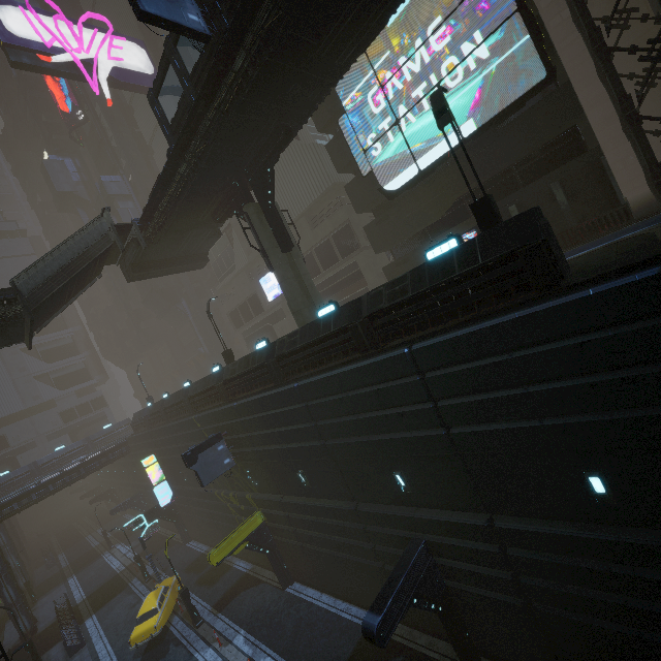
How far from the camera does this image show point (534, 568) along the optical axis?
9.75m

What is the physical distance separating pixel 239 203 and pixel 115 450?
33.9 meters

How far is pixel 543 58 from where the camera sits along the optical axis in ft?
45.5

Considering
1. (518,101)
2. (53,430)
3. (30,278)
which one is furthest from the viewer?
(53,430)

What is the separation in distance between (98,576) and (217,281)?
37.2m

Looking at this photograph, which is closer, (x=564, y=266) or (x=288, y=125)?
(x=564, y=266)

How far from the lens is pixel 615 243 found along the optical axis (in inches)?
412

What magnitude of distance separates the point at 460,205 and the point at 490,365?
1364 centimetres

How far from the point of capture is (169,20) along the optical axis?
10.5m

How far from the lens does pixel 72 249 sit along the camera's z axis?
18125mm

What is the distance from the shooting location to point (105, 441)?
48438mm

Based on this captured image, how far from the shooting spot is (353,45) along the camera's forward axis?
42.8 ft

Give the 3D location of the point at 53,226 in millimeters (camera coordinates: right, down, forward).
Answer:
(-62248, -23300, 74188)

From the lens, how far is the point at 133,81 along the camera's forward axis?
35594mm

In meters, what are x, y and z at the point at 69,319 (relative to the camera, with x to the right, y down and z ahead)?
(-58.14, -2.42, 73.69)

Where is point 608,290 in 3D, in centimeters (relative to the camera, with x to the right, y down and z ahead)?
(567, -81, 673)

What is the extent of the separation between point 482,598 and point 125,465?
45623 mm

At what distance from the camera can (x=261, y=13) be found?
10703mm

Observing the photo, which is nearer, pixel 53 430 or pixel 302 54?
pixel 302 54

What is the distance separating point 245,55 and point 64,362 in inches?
3097

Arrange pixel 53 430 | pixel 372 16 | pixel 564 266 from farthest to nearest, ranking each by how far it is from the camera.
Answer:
pixel 53 430 → pixel 372 16 → pixel 564 266

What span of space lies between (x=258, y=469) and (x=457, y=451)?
13090 millimetres

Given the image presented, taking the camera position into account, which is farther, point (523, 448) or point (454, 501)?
point (454, 501)
